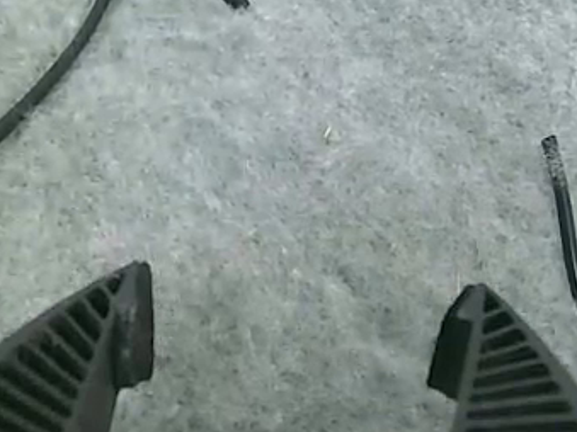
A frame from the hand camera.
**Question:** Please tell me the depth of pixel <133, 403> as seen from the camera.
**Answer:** 162 millimeters.

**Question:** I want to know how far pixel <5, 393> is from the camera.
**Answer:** 94 millimeters.

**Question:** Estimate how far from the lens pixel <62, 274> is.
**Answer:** 165 millimeters.

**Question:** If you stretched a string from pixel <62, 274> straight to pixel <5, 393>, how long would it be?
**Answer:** 73 millimeters.

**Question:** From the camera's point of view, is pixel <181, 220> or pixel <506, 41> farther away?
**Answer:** Pixel <506, 41>.

